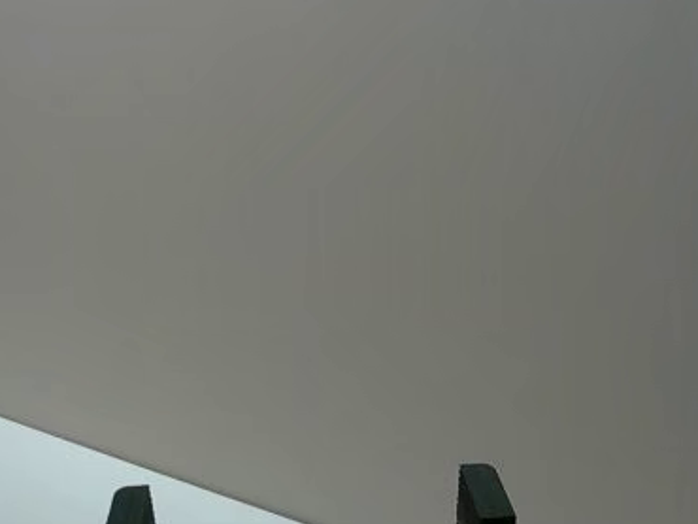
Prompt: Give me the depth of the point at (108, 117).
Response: Close to 509 mm.

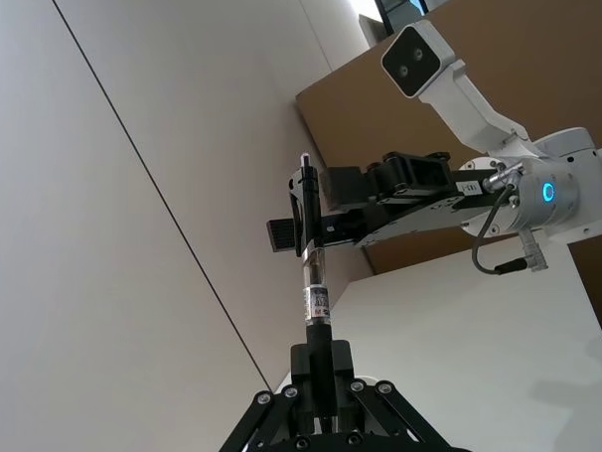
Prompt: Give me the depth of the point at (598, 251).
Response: Close to 851 mm.

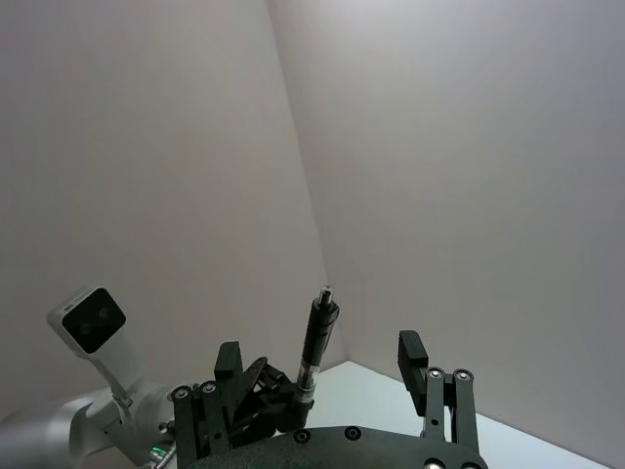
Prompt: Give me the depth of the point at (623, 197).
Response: Close to 397 mm.

